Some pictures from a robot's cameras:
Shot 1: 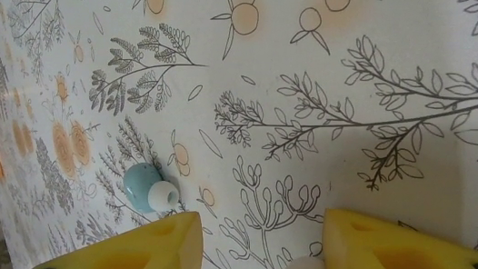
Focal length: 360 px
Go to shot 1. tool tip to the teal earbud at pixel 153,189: 6.7 cm.
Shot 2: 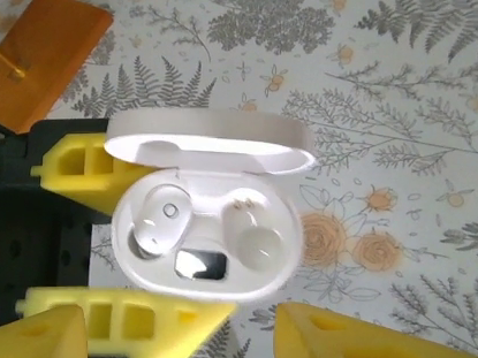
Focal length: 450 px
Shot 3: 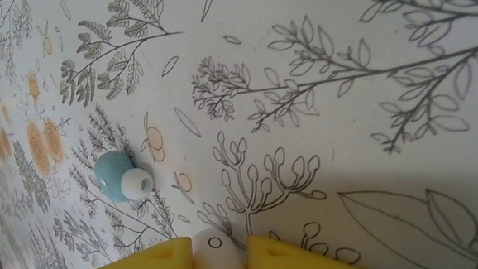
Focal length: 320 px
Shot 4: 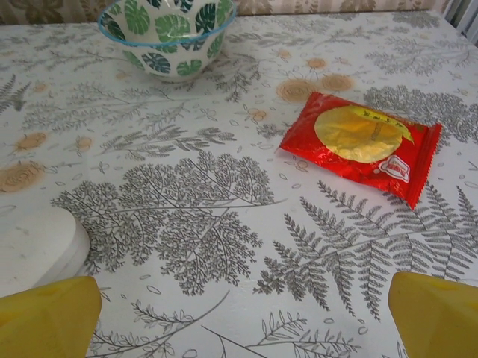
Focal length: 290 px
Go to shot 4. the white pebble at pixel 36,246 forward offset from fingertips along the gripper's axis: 5.2 cm.
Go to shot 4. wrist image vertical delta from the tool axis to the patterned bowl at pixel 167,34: 8.1 cm up.
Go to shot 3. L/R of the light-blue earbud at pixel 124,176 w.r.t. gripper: Left.
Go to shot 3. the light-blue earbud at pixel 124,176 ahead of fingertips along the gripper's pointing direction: 3.5 cm.
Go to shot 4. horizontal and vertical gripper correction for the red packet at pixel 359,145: 8.2 cm right, 0.7 cm up.
